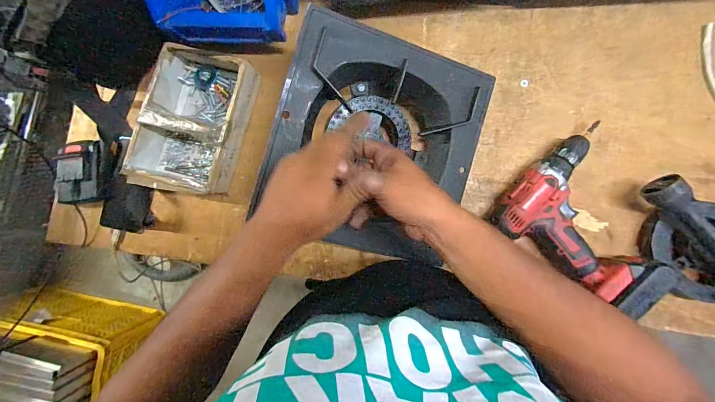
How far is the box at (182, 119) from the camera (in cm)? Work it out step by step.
Edge pixels: (212, 52), (169, 192)
Real size ≈ 23.9 cm
Size in the image = √((212 − 169)² + (192 − 52)²) = 146 px
Focal length ≈ 330 px
Distance from the camera = focal length × real size ÷ size in the image = 330 × 23.9 ÷ 146 = 54.0 cm
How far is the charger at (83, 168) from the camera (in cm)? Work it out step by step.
Edge pixels: (81, 140), (80, 204)
Real size ≈ 11.3 cm
Size in the image = √((81 − 80)² + (204 − 140)²) = 64 px
Distance from the camera = focal length × real size ÷ size in the image = 330 × 11.3 ÷ 64 = 58.3 cm
